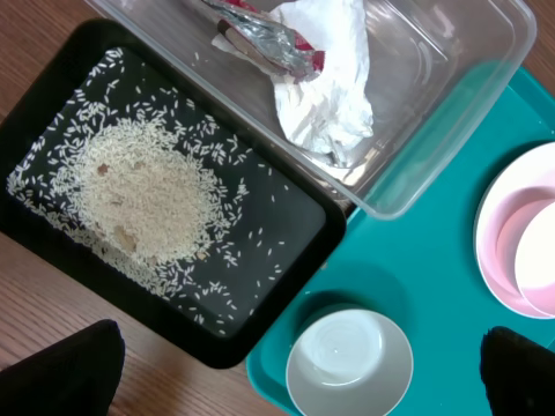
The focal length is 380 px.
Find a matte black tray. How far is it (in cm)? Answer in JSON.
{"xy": [286, 215], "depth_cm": 36.3}
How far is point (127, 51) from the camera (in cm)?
32.3
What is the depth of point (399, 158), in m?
0.355
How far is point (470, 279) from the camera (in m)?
0.400
